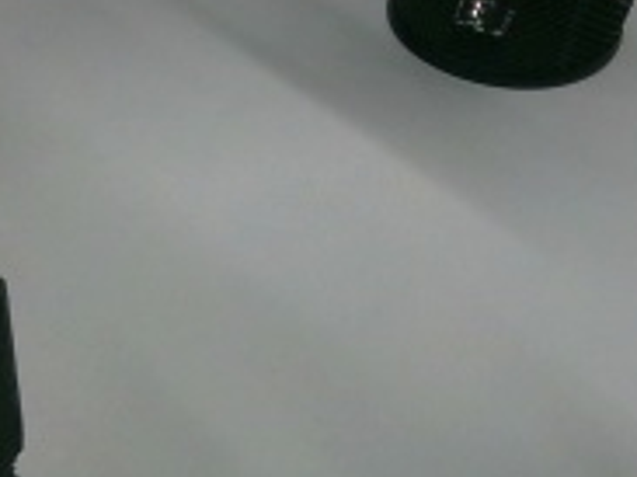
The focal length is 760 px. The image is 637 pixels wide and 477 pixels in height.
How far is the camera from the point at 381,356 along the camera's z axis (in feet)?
0.592

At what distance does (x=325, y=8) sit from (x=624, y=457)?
0.187 metres

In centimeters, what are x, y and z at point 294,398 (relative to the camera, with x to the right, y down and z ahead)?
(-0.6, 3.7, 17.2)

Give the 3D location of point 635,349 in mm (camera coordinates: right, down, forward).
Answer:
(77, 27, 183)

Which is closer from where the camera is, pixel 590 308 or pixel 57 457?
pixel 57 457

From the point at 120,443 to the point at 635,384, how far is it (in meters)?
0.119

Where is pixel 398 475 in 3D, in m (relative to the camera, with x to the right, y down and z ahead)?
(0.017, 0.051, 0.161)

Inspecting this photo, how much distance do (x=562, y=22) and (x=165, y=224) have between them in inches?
5.35

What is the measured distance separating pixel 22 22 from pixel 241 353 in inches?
6.44

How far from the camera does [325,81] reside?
0.823 ft

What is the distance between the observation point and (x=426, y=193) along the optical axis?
0.713ft

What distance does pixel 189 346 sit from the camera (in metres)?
0.181

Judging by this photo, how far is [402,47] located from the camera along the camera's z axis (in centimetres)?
26.5

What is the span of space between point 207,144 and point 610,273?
0.395 ft

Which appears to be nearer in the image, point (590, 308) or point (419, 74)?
point (590, 308)

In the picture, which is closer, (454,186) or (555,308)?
(555,308)

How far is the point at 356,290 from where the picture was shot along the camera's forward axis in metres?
0.194

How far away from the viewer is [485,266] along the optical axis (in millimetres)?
200

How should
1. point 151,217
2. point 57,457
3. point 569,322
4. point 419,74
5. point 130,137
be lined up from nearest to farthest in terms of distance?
point 57,457 → point 569,322 → point 151,217 → point 130,137 → point 419,74

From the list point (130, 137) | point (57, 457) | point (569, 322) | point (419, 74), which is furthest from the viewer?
point (419, 74)

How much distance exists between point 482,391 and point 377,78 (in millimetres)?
119

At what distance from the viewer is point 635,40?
27.0 centimetres

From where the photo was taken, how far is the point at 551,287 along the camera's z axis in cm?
19.5
